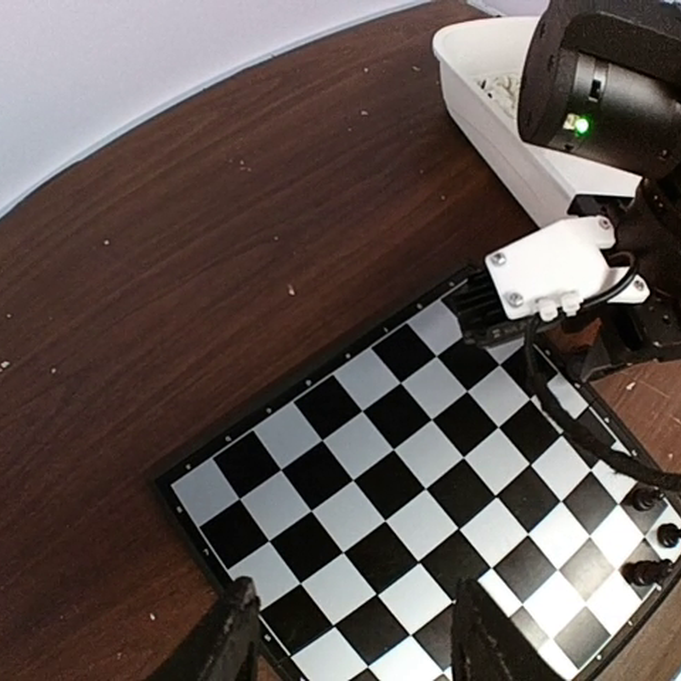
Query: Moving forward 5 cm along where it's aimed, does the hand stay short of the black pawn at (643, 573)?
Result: yes
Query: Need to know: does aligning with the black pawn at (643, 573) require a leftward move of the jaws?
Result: no
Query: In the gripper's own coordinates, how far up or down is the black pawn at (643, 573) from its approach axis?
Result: 14.5 cm down
